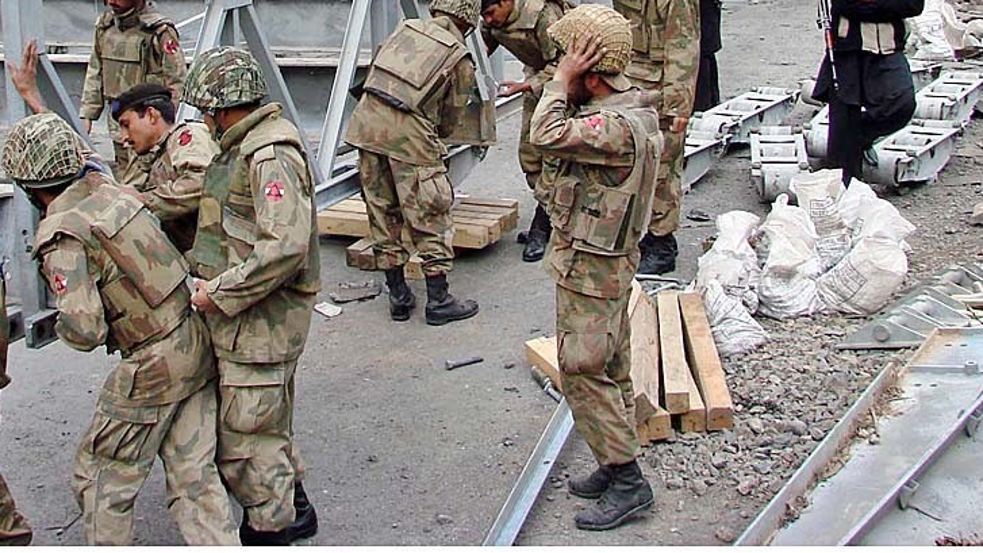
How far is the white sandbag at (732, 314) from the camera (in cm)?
571.5
